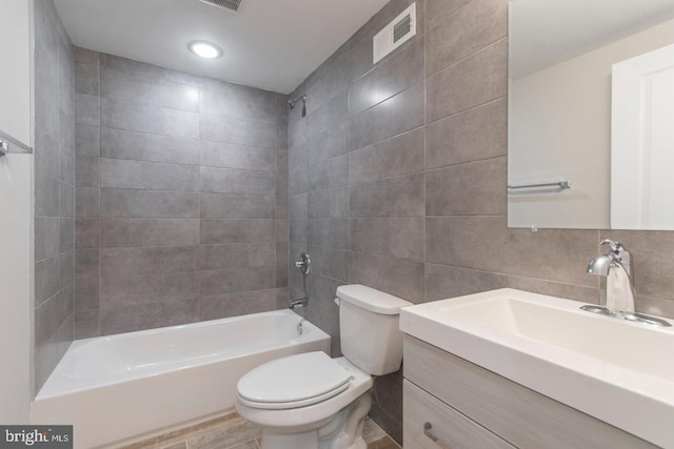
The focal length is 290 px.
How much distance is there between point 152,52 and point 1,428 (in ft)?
7.46

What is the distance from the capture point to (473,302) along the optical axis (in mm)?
925

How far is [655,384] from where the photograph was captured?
1.46ft

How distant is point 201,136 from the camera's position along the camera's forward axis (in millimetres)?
2447

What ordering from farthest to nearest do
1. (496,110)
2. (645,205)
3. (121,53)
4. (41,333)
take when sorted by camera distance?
1. (121,53)
2. (41,333)
3. (496,110)
4. (645,205)

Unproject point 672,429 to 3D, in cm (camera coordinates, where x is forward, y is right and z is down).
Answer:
(39, 45, 28)

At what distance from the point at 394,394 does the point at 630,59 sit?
1.71m

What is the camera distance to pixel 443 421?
748 mm

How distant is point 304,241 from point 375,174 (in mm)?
1045

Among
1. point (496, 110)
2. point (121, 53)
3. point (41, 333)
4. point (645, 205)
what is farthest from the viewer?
point (121, 53)

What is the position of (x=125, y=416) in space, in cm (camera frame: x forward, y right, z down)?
(160, -116, 106)

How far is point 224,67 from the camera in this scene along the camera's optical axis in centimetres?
232

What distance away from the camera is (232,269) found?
259 cm

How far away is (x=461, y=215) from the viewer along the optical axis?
48.7 inches

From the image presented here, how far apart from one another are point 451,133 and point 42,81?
6.79ft

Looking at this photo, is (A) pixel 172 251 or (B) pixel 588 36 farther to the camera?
(A) pixel 172 251

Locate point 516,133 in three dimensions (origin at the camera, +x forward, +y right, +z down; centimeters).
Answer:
(106, 65, -33)

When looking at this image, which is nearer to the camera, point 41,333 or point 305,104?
point 41,333

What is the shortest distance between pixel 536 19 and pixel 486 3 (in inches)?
8.6

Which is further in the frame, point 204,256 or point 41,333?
point 204,256

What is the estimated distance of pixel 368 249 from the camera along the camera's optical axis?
1789 millimetres

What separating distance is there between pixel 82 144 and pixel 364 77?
6.69 feet

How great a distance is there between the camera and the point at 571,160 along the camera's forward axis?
0.95 metres
